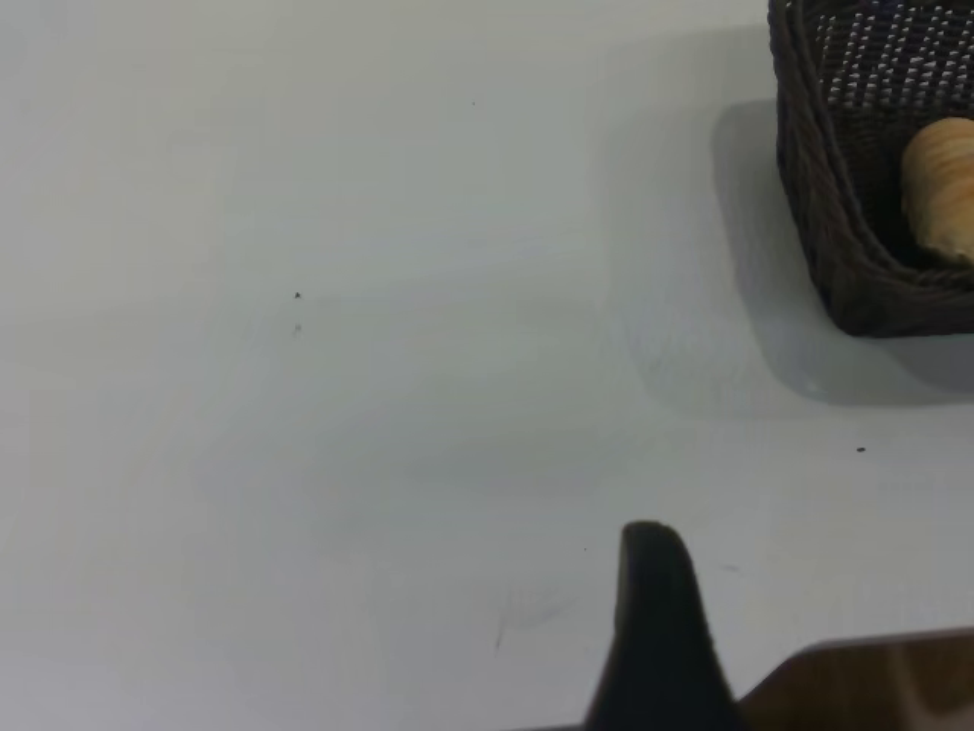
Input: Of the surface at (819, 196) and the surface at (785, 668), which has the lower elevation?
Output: The surface at (785, 668).
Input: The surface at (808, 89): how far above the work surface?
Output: About 10 centimetres.
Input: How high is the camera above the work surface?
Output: About 43 centimetres.
